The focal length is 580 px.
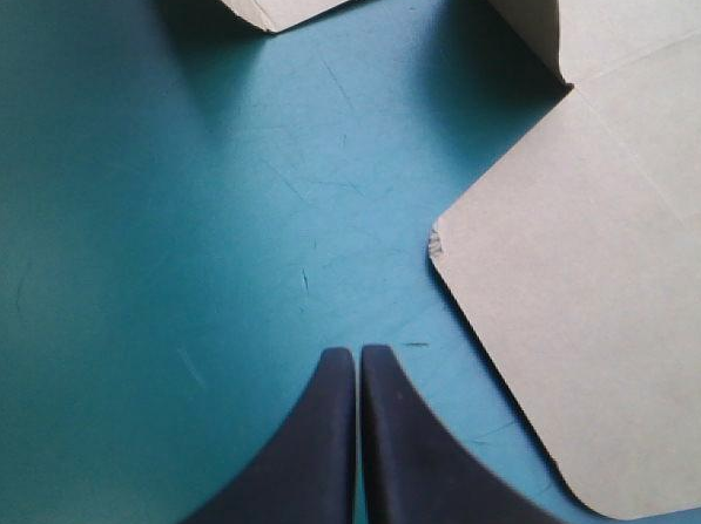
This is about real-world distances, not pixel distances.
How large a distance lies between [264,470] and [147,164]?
0.21 m

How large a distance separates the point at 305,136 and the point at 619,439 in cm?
17.4

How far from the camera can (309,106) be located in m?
0.27

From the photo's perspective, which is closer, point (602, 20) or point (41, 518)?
point (41, 518)

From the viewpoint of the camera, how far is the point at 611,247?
23.7 centimetres

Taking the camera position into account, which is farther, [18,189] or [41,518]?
[18,189]

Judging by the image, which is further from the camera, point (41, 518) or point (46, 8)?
point (46, 8)

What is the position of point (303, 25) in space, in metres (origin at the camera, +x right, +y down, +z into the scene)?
(-0.023, -0.118, 0.285)

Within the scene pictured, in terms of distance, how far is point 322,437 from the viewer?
0.274 ft

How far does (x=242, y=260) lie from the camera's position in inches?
9.48

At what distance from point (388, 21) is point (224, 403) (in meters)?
0.20

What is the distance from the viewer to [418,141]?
0.26 meters

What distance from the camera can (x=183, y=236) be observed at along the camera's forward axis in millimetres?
246

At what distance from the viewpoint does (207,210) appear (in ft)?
0.82

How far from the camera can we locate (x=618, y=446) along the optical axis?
0.21 meters

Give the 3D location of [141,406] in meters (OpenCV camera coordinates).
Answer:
(-0.078, 0.054, 0.221)

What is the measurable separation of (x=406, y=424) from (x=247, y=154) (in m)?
0.20

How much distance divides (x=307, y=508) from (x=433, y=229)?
18.5 cm

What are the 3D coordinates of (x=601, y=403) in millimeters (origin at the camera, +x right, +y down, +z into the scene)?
(91, 52, 215)

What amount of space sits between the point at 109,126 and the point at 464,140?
0.16m

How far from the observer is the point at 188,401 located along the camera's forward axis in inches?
8.70
